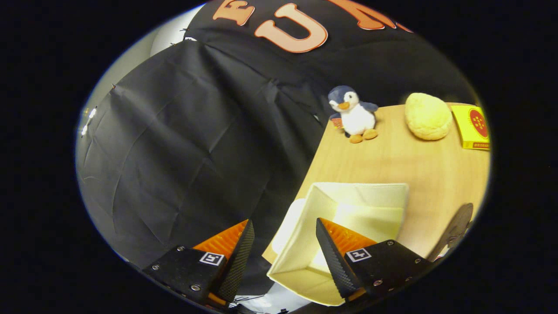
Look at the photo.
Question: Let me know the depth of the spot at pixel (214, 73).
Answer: 61.7 cm.

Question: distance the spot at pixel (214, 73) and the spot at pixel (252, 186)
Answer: 80.9 cm.

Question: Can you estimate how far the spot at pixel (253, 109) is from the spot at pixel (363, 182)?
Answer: 71.5 cm.

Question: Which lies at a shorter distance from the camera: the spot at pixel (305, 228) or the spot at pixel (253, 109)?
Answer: The spot at pixel (305, 228).

